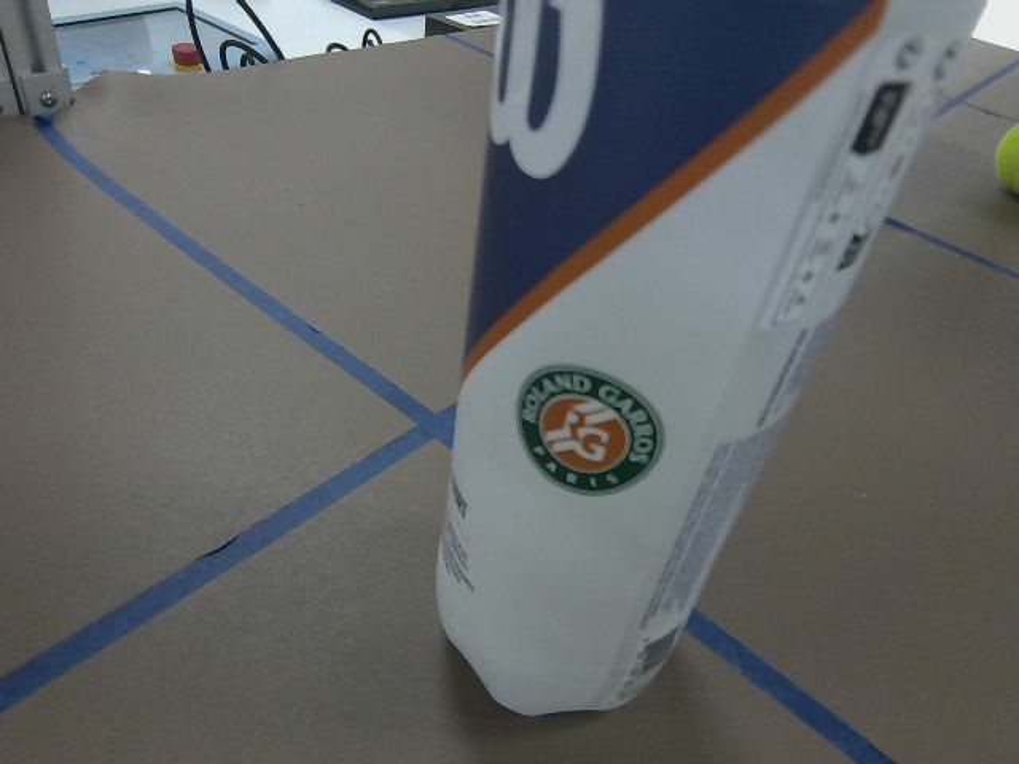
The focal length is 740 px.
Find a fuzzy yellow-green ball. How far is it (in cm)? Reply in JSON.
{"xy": [1007, 159], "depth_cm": 58.6}
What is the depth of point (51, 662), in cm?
21.1
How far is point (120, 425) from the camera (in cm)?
28.4
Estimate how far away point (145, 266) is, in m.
0.366
